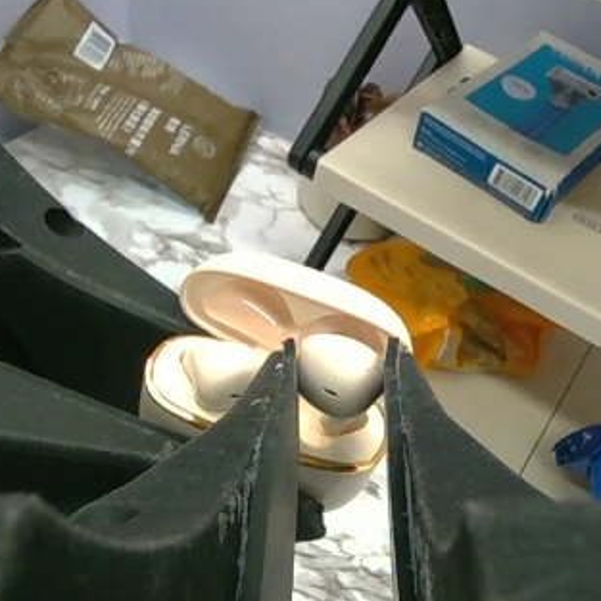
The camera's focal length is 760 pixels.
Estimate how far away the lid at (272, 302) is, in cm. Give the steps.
Real size ≈ 5.0 cm
Edges: (183, 282), (408, 333)
Size in pixels = √((408 - 183)² + (333 - 282)²) = 231 px
Distance from the camera = focal length × real size / size in pixels = 760 × 5.0 / 231 = 16.5 cm
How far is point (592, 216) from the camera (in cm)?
54.7
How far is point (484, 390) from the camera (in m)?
0.676
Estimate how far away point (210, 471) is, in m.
0.088
